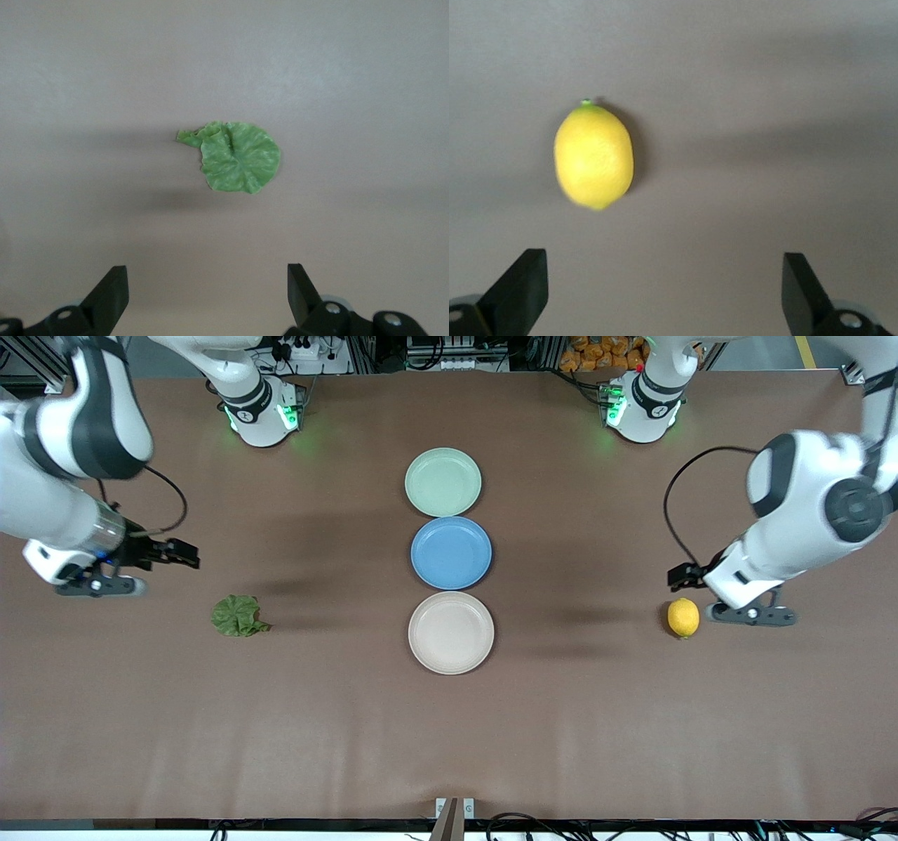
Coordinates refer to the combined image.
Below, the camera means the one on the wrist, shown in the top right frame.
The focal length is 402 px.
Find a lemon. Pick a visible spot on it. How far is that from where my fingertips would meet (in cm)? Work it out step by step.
Where the fingertips would meet: pixel (665, 272), depth ~ 16.4 cm
Lemon: pixel (593, 156), depth ~ 31.5 cm
Forward = object depth - fingertip depth = 31.5 - 16.4 = 15.1 cm
Right of the fingertips ~ -6.6 cm
Down from the fingertips ~ -3.4 cm
Straight-line distance = sqrt(forward**2 + right**2 + down**2) = sqrt(15.1**2 + (-6.6)**2 + (-3.4)**2) = 16.8 cm
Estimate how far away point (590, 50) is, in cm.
36.9
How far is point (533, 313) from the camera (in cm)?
13.7
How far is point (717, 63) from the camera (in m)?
0.370
